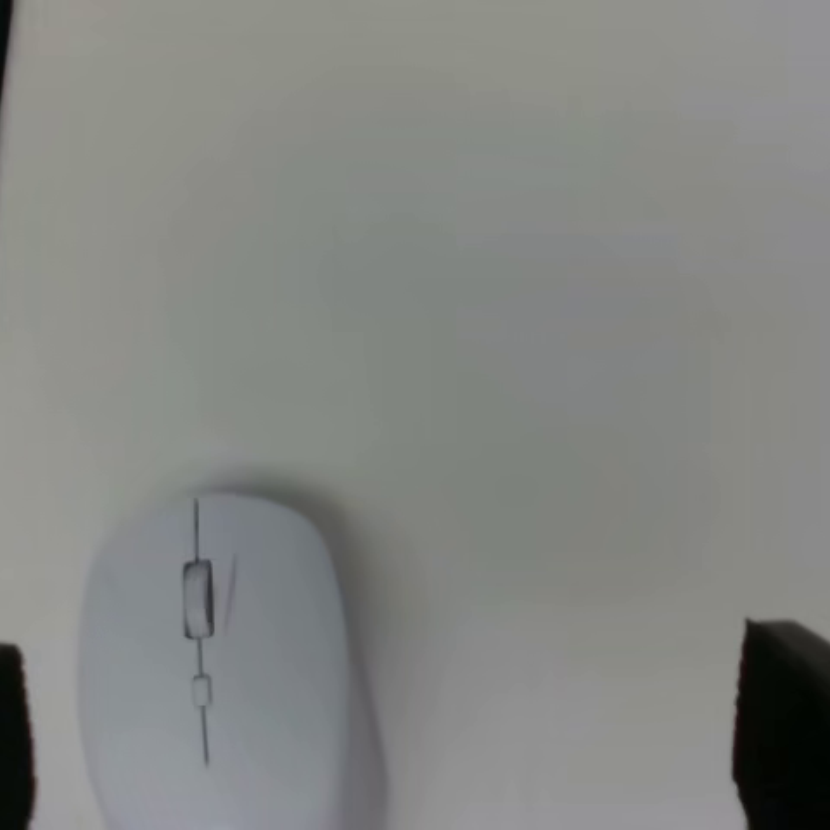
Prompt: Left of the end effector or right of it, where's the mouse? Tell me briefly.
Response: In the photo, the mouse is found to the left of the gripper.

